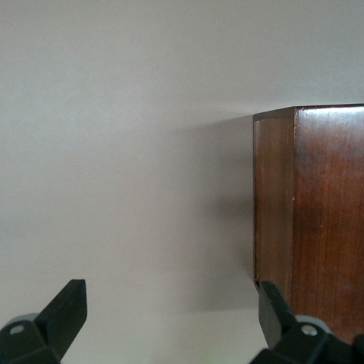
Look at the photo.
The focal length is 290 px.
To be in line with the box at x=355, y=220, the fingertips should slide 223 mm right.
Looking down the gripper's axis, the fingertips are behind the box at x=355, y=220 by 215 mm.
